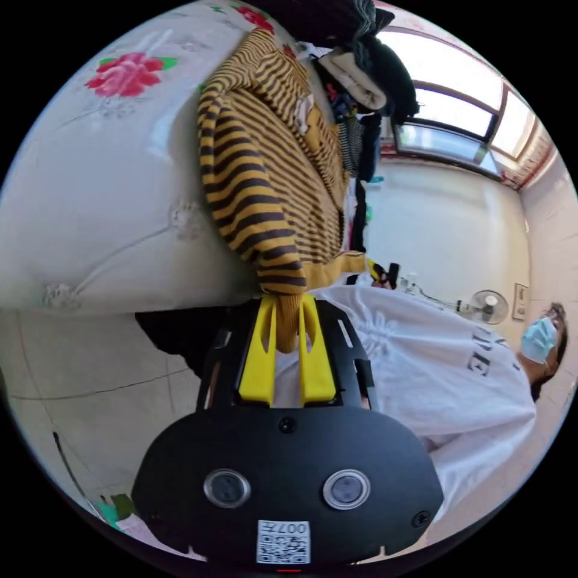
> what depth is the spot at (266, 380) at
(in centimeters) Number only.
6.6
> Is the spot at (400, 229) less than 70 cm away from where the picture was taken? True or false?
false
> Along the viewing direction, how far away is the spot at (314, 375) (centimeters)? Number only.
6.8
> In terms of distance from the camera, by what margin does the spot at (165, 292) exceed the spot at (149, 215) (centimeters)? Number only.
3.1
